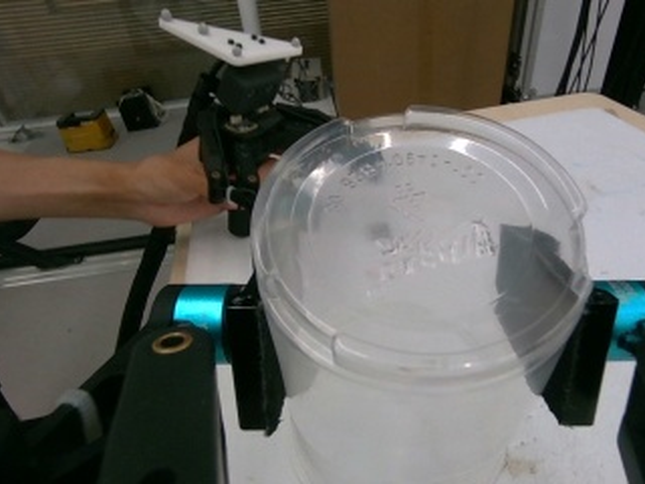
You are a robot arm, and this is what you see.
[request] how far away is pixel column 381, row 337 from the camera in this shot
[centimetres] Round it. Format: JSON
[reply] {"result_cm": 7}
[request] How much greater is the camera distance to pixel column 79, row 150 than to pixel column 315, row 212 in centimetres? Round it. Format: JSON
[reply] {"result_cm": 208}
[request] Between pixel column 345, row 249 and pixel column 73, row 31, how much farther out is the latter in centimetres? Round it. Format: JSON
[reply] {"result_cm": 204}
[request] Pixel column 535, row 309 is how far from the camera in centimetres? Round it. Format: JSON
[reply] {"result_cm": 7}
